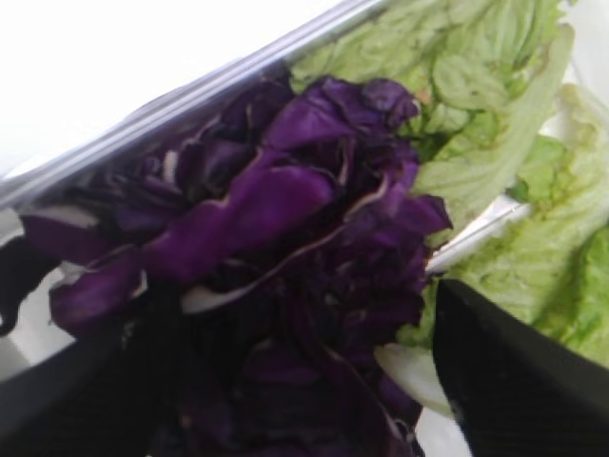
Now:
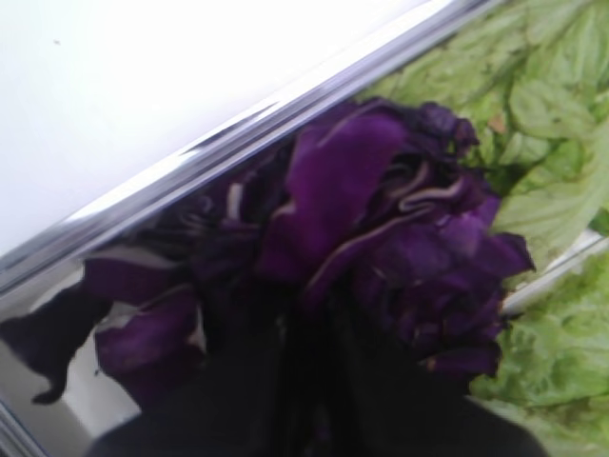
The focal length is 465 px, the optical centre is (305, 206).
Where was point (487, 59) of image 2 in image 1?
[416, 35]
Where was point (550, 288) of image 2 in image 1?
[472, 250]
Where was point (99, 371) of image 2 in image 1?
[51, 322]
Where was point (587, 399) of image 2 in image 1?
hidden
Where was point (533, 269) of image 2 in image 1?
[451, 228]
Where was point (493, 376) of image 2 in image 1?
[417, 326]
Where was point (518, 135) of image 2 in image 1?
[441, 106]
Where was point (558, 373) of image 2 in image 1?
hidden
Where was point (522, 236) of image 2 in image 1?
[442, 198]
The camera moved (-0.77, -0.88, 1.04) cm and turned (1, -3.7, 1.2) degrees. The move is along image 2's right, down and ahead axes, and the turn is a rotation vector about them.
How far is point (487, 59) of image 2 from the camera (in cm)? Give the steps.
In image 1: (416, 35)
Lens distortion: small
Corrected for the turn = (416, 35) rotated by (-1, 3.7, -1.2) degrees = (444, 39)
Disparity in x = 444 - 487 = -43 px
Pixels from centre = 444 - 305 = 139 px
Depth = (focal length * move right - pixels from centre * move ahead) / disparity = (465 * (-0.77) - 139 * 1.04) / (-43) = (-358.05 - 144.56) / (-43) = -502.61 / (-43) = 11.7 cm
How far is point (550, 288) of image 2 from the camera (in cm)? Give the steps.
In image 1: (472, 250)
Lens distortion: small
Corrected for the turn = (472, 250) rotated by (-1, 3.7, -1.2) degrees = (508, 256)
Disparity in x = 508 - 550 = -42 px
Pixels from centre = 508 - 305 = 203 px
Depth = (focal length * move right - pixels from centre * move ahead) / disparity = (465 * (-0.77) - 203 * 1.04) / (-42) = (-358.05 - 211.12) / (-42) = -569.17 / (-42) = 13.6 cm
